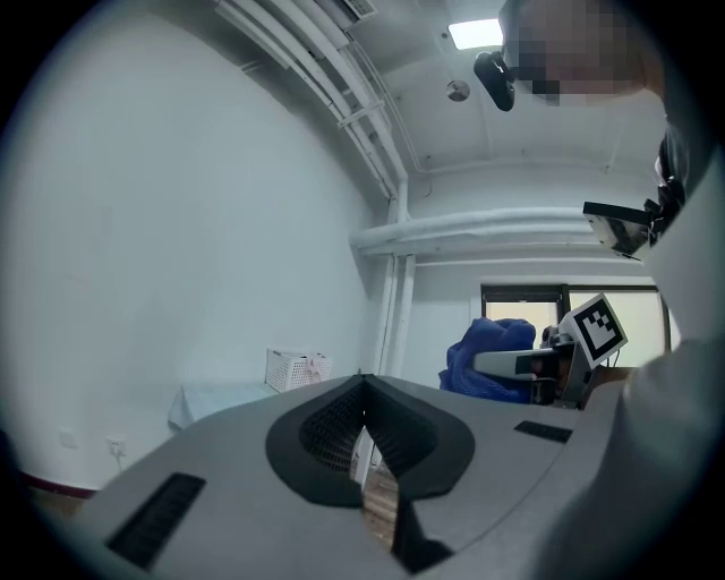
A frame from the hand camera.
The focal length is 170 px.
**Pick the farther one: the cloth at [489, 338] or the basket at [297, 367].**
The basket.

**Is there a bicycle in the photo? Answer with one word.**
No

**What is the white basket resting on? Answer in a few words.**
A table with a pale cover

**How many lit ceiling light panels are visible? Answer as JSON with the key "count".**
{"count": 1}

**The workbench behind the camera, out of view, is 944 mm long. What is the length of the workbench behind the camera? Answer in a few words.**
944 mm

